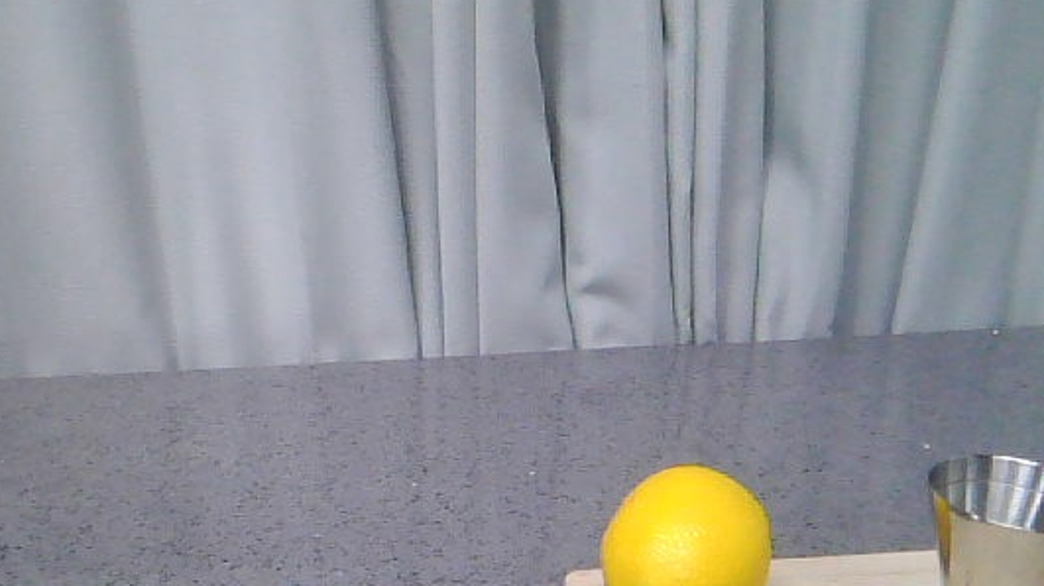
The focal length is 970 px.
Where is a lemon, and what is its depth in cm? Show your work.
Pixel: (689, 555)
Opposite edges: (600, 558), (771, 558)
Size in the image = 771 - 600 = 171 px
Actual size ≈ 6.8 cm
Distance from the camera = focal length * actual size / size in the image = 970 * 6.8 / 171 = 38.6 cm
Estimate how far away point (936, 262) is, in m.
0.756
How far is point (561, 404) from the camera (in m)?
0.679
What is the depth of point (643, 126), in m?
0.694
